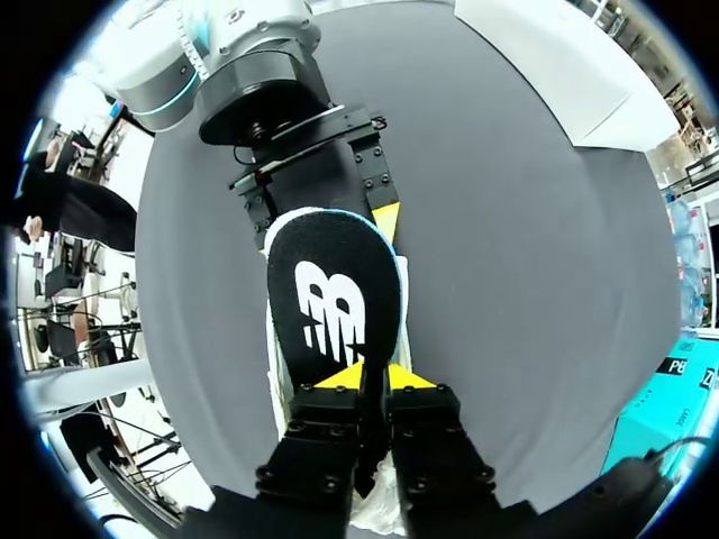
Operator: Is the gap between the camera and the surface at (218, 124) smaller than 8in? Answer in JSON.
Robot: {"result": true}
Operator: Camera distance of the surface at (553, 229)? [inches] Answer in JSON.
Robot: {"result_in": 7.4}
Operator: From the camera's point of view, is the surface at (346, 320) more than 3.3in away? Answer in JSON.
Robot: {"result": true}
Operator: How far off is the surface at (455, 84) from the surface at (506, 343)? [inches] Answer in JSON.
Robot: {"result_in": 11.8}
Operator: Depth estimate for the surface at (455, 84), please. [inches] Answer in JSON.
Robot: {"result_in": 8.2}
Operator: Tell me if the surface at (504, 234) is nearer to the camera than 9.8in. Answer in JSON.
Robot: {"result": true}
